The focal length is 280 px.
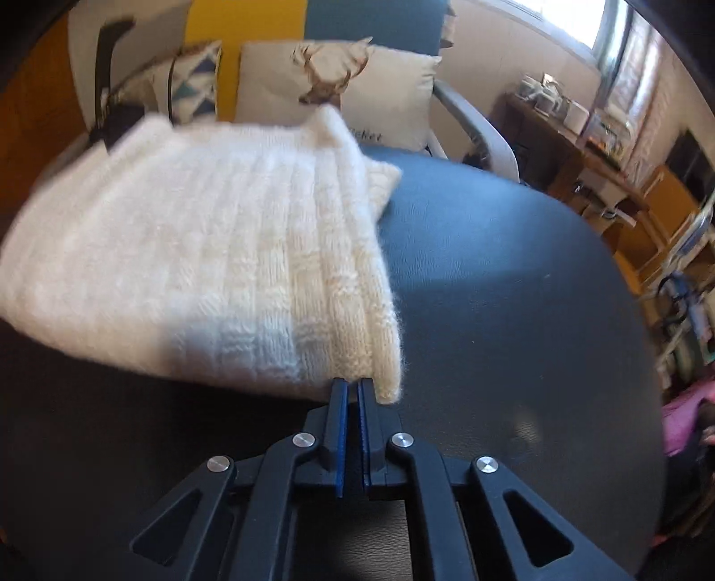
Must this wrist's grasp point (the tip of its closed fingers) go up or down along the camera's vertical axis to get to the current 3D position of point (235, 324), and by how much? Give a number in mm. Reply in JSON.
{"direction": "up", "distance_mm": 28}

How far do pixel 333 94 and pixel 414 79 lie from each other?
21.3cm

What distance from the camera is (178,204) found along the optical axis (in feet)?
0.478

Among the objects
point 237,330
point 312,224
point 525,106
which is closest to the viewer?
point 237,330

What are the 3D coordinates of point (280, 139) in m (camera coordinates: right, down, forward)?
(-0.068, -0.152, 0.209)

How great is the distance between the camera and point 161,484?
0.296 ft

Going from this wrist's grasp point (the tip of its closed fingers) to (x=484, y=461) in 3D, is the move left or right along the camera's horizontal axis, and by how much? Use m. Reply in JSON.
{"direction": "right", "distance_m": 0.035}

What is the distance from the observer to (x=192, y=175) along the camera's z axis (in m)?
0.165

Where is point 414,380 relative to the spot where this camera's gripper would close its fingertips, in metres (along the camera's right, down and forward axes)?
(0.033, 0.006, 0.019)

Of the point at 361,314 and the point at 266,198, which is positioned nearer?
the point at 361,314

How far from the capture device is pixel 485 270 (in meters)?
0.204

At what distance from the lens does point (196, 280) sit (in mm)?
117

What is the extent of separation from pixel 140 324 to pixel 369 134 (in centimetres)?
66.8

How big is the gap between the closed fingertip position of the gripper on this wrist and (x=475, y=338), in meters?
0.091

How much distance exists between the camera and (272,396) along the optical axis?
0.126 metres

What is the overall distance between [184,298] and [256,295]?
0.036 meters

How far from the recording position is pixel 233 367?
10.7 centimetres

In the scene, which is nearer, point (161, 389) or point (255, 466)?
point (255, 466)

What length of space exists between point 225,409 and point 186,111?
2.534 feet

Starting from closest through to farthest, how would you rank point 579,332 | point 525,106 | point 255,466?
1. point 255,466
2. point 579,332
3. point 525,106

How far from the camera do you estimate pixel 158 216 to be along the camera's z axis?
137mm

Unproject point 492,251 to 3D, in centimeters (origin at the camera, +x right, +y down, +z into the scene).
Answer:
(12.3, -4.9, 21.8)

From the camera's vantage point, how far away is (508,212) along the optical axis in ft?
0.854

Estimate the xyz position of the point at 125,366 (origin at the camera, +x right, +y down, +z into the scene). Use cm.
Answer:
(-12.1, 3.2, 10.3)

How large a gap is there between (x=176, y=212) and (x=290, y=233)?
0.084 m

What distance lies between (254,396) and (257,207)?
0.355 ft

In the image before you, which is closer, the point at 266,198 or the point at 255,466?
the point at 255,466
